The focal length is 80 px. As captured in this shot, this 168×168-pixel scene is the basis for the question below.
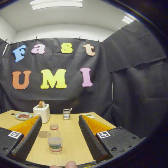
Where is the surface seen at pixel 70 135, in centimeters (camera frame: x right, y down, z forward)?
(-6.0, 39.0, 40.1)

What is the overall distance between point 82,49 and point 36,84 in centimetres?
94.5

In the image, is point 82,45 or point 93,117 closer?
point 93,117

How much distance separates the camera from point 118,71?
1.049m

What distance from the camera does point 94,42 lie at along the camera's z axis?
128.8 cm

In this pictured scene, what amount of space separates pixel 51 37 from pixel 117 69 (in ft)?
4.458

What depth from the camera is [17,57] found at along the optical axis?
0.844 metres

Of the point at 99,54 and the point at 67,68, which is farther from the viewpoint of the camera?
the point at 99,54

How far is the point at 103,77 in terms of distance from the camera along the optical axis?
3.758 ft

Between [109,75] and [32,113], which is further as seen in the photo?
[109,75]

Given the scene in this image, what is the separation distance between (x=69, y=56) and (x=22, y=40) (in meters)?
1.187

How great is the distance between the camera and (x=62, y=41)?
112.8 cm

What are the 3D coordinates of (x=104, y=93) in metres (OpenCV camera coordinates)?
(0.304, 0.156, 1.099)

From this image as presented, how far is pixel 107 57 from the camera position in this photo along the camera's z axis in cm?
124.1

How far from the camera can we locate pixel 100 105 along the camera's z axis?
106.2 cm

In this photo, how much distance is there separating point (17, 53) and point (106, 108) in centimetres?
182.5

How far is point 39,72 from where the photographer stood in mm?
910
